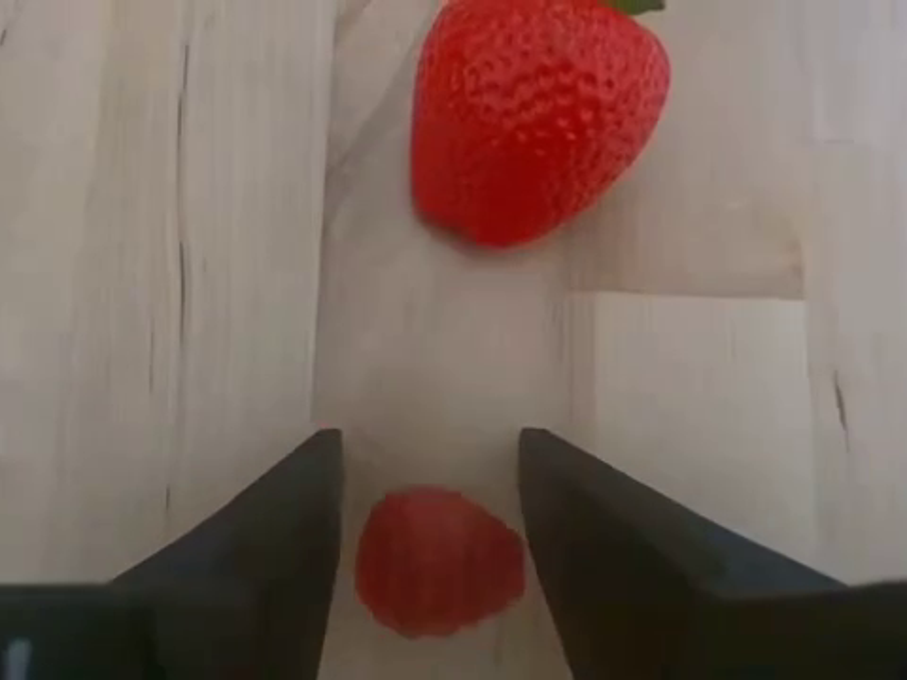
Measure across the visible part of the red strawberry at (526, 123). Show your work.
Actual span ≈ 3.8 cm
Edge pixels: (412, 123), (656, 123)
Apparent span = 656 - 412 = 244 px
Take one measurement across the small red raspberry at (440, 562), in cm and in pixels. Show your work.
Actual span ≈ 2.4 cm
Edge pixels: (440, 488), (440, 635)
Apparent span = 635 - 488 = 147 px
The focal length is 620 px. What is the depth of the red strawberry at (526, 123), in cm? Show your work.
Distance = focal length × actual span / apparent span = 620 × 3.8 / 244 = 9.7 cm
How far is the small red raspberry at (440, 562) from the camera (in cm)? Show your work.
Distance = focal length × actual span / apparent span = 620 × 2.4 / 147 = 10.1 cm
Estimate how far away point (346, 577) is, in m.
0.108
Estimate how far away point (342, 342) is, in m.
0.114
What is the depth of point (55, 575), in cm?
10.8
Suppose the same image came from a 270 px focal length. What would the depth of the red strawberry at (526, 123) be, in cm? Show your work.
Distance = focal length × actual span / apparent span = 270 × 3.8 / 244 = 4.2 cm
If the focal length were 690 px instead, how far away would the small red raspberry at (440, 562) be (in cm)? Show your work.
Distance = focal length × actual span / apparent span = 690 × 2.4 / 147 = 11.3 cm
